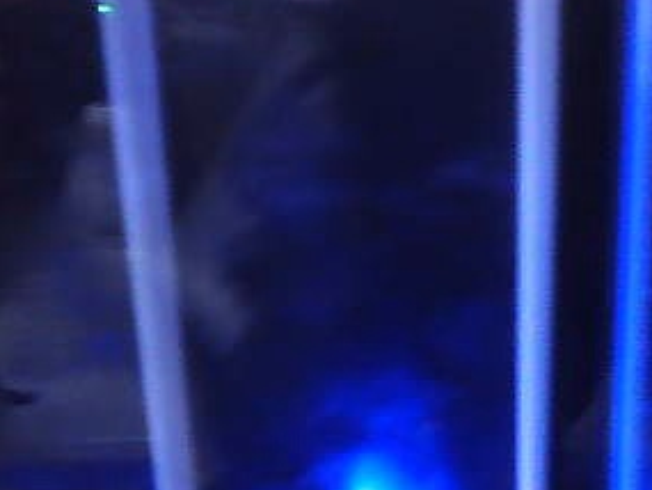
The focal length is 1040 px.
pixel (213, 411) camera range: 4.1 inches.
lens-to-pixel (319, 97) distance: 3.6 inches.
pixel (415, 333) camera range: 3.8 inches.
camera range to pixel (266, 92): 3.6 inches.
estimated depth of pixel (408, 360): 3.9 inches.
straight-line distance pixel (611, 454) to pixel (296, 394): 1.9 inches.
